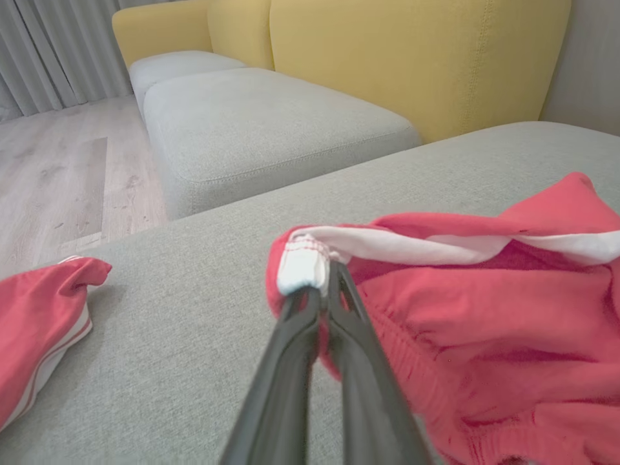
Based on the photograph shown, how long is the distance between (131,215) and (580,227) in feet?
4.314

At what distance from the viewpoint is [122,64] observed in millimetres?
3026

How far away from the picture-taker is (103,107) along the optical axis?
2790mm

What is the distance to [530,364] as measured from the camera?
13.7 cm

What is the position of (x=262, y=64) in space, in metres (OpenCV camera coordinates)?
(-0.238, -0.849, 1.625)

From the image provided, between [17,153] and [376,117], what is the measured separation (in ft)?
7.565

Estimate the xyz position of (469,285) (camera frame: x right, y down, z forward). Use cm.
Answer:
(6.4, 2.1, 12.3)

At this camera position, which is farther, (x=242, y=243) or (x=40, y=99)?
(x=40, y=99)

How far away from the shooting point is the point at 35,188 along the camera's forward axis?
4.852ft

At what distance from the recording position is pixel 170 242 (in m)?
0.338

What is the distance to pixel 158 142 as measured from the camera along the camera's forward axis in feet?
2.697

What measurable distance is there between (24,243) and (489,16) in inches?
59.17

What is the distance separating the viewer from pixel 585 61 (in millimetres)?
705

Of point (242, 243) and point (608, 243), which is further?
point (242, 243)

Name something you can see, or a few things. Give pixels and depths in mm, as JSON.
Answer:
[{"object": "red cloth", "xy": [490, 323], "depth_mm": 119}]

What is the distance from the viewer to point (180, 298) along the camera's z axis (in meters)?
0.261

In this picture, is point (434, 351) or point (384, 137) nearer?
point (434, 351)

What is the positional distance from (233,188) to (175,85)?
2.706ft
